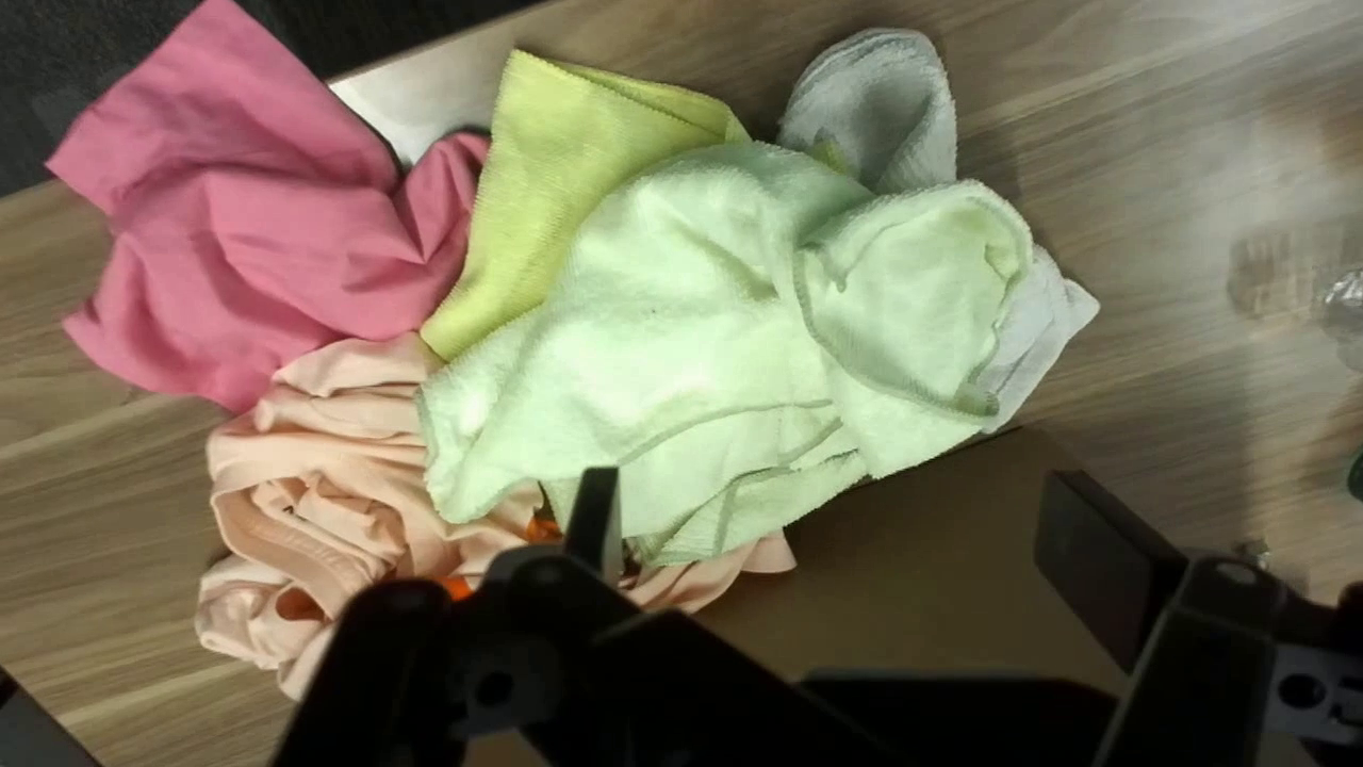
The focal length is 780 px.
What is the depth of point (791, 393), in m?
0.360
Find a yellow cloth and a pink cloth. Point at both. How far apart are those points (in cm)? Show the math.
Yellow cloth: pixel (589, 124), depth ≈ 34.6 cm
Pink cloth: pixel (285, 254), depth ≈ 33.0 cm
Offset in the image plane ≈ 14.0 cm
Depth offset = 34.6 - 33.0 = 1.6 cm
Straight-line distance = √(offset in the image plane² + depth offset²) = √(14.0² + 1.6²) = 14.1 cm
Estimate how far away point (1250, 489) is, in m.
0.493
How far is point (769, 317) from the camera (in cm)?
33.6
